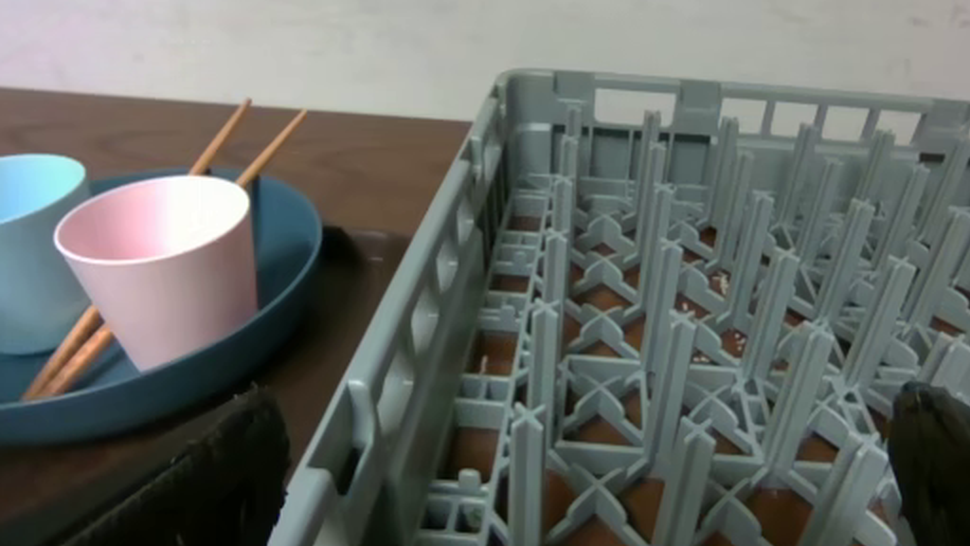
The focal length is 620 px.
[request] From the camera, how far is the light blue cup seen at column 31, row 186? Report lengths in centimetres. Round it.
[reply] 31 cm
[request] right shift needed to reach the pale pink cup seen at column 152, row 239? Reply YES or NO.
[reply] NO
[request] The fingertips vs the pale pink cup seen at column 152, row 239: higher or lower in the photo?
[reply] Lower
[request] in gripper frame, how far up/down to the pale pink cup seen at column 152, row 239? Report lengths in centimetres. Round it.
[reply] Down: 7 cm
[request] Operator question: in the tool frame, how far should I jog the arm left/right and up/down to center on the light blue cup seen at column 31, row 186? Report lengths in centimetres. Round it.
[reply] Left: 28 cm, down: 5 cm
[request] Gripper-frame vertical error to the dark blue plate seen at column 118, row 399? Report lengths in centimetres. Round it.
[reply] Down: 10 cm
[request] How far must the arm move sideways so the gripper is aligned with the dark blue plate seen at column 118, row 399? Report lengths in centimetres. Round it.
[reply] Left: 19 cm
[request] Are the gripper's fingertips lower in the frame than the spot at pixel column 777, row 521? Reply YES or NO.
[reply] NO
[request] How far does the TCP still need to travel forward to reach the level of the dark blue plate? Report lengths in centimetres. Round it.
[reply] 12 cm
